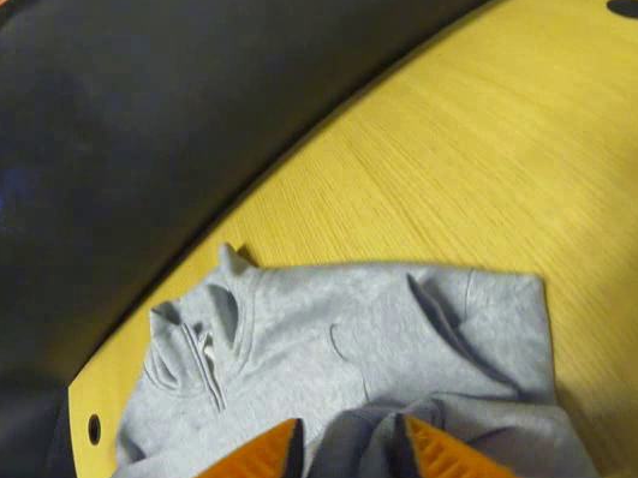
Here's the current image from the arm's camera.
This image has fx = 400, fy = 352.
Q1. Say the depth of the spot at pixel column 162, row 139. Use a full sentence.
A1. The camera is separated from the spot at pixel column 162, row 139 by 12.5 in.

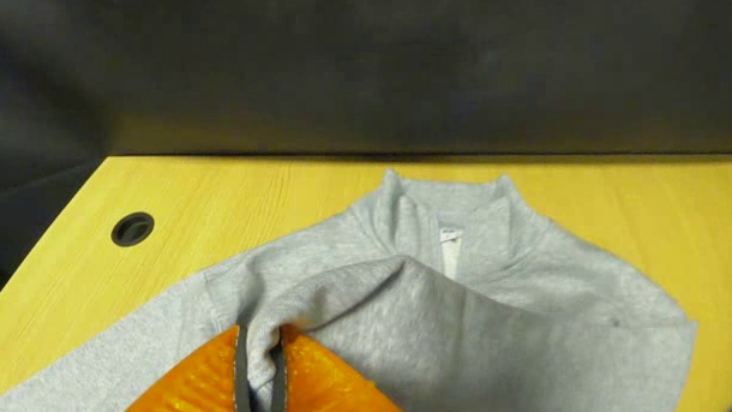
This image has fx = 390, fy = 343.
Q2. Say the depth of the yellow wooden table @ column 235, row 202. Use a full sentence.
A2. The camera is separated from the yellow wooden table @ column 235, row 202 by 16.3 in.

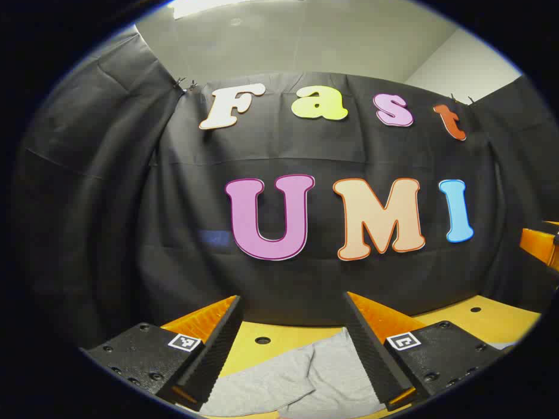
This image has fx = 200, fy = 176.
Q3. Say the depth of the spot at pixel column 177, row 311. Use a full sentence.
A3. The camera is separated from the spot at pixel column 177, row 311 by 23.6 in.

